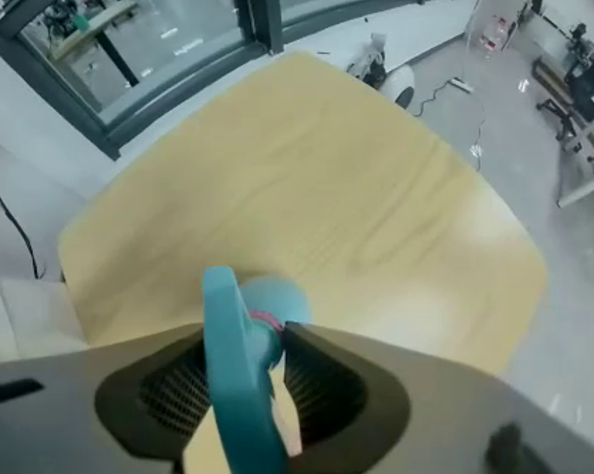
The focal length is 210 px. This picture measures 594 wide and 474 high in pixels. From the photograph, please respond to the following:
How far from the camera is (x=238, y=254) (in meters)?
0.26

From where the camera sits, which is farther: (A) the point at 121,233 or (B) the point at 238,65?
(B) the point at 238,65

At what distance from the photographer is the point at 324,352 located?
0.264 feet

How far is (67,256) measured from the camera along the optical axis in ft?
0.78

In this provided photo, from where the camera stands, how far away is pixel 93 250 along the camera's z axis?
24.7 cm

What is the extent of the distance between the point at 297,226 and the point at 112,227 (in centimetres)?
28.6

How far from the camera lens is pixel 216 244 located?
0.857 feet

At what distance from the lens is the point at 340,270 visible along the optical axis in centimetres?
26.0

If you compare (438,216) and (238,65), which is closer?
(438,216)

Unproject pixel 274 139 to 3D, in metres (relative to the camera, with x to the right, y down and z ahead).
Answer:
(-0.029, -0.145, 0.299)

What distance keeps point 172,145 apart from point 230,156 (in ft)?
0.37

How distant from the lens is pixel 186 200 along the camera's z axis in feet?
0.90

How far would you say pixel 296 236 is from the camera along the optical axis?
268mm

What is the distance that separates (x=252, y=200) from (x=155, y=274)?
168mm

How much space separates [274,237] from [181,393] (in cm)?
20.7

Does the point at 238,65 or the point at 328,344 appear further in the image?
the point at 238,65

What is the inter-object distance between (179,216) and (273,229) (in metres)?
0.14

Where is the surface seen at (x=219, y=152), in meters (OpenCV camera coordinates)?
(-0.114, -0.128, 0.292)

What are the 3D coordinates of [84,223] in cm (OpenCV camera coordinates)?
(-35.9, -1.7, 25.6)

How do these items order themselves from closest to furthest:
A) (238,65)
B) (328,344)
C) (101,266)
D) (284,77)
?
(328,344) < (101,266) < (284,77) < (238,65)

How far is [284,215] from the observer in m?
0.27

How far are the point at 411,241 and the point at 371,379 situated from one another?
0.797 feet

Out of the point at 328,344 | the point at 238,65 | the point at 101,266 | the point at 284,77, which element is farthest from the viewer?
the point at 238,65
